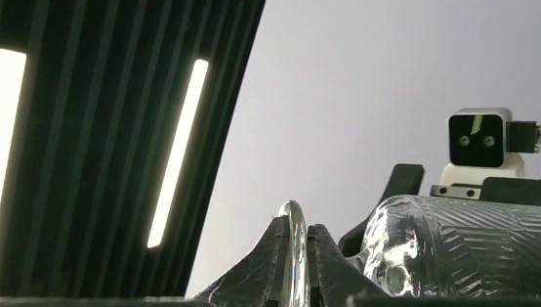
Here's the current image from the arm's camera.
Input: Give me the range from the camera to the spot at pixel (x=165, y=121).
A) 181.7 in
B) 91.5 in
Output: B) 91.5 in
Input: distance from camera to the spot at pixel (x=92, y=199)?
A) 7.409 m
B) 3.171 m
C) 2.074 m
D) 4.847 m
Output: C) 2.074 m
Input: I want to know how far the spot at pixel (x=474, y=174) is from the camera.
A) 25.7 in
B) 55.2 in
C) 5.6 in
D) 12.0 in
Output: D) 12.0 in
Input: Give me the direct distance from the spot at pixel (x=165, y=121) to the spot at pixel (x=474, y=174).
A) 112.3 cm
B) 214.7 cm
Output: B) 214.7 cm
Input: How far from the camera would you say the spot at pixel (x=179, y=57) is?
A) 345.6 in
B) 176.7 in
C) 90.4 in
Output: C) 90.4 in
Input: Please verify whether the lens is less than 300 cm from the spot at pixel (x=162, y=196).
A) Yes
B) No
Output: A) Yes
